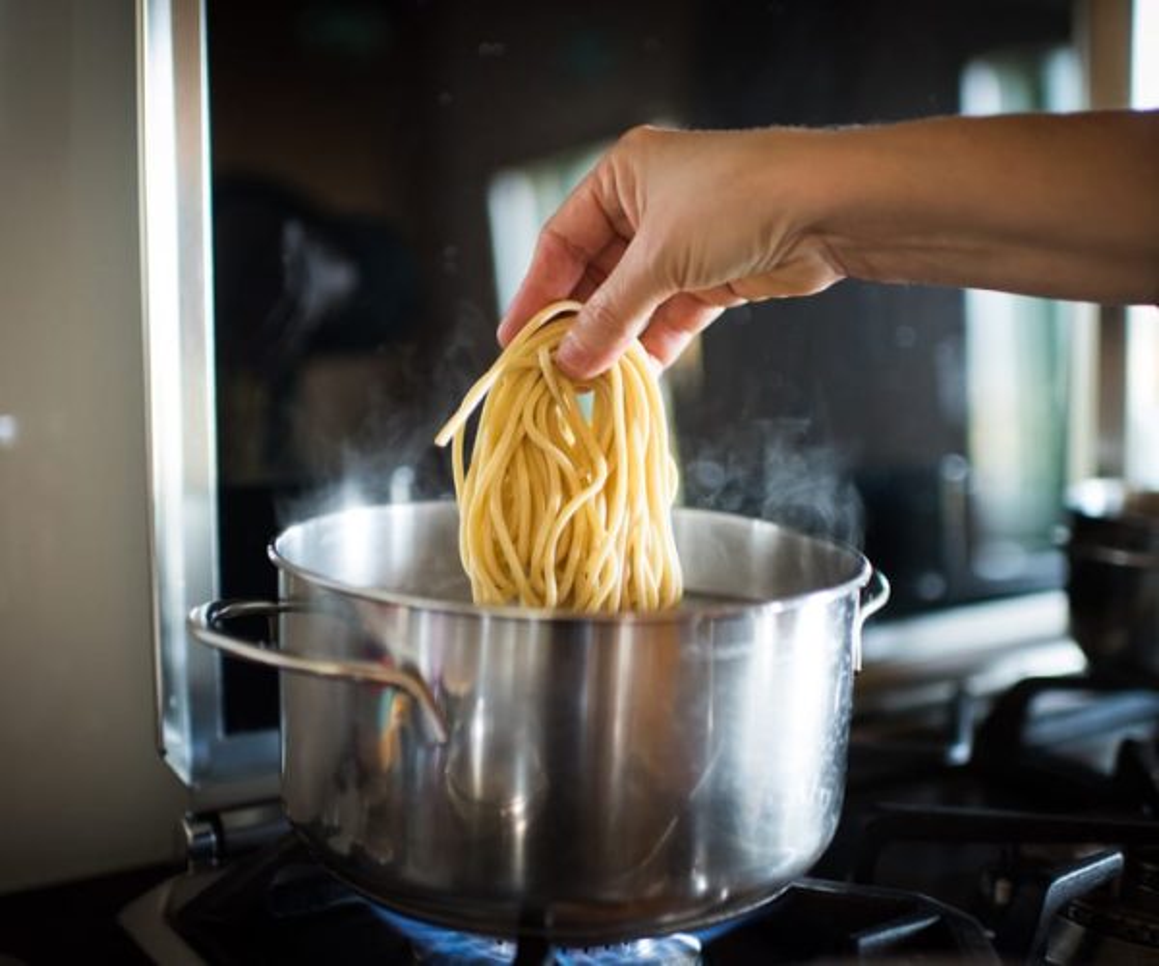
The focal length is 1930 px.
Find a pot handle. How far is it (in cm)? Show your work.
Position in the image: (308, 665)
Edge pixels: (190, 611), (445, 719)
Size in pixels = sqrt((445 - 190)^2 + (719 - 611)^2) = 277 px
True size ≈ 10.3 cm
Distance from the camera = focal length * true size / size in pixels = 1930 * 10.3 / 277 = 71.8 cm
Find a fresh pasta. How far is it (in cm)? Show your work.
Position in the image: (566, 480)
Edge pixels: (532, 321), (593, 611)
Size in pixels = sqrt((593 - 532)^2 + (611 - 321)^2) = 296 px
True size ≈ 13.4 cm
Distance from the camera = focal length * true size / size in pixels = 1930 * 13.4 / 296 = 87.4 cm
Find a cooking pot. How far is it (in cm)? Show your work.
Position in the image: (561, 723)
Edge pixels: (196, 630), (845, 740)
Size in pixels = sqrt((845 - 196)^2 + (740 - 630)^2) = 658 px
True size ≈ 24.9 cm
Distance from the camera = focal length * true size / size in pixels = 1930 * 24.9 / 658 = 73.0 cm
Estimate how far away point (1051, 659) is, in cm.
124.5
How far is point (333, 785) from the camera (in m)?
0.753
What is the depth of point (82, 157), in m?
0.901
